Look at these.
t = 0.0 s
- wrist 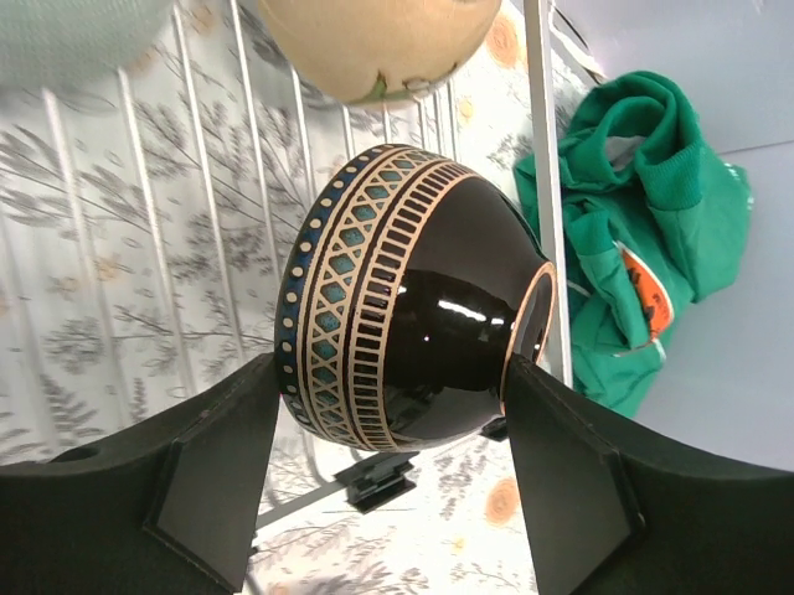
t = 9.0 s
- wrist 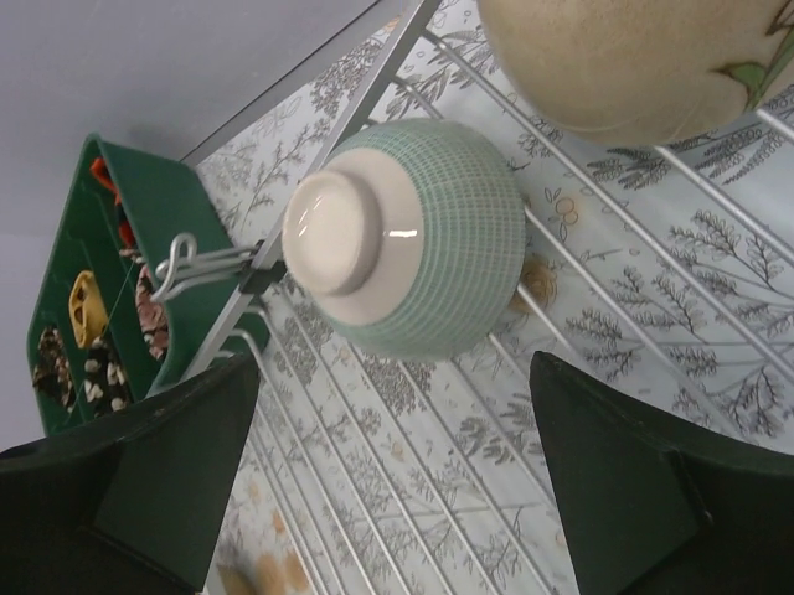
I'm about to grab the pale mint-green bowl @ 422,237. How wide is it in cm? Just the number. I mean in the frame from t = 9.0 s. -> 9.5
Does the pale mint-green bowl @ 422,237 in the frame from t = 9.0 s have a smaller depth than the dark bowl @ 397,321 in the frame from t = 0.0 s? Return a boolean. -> false
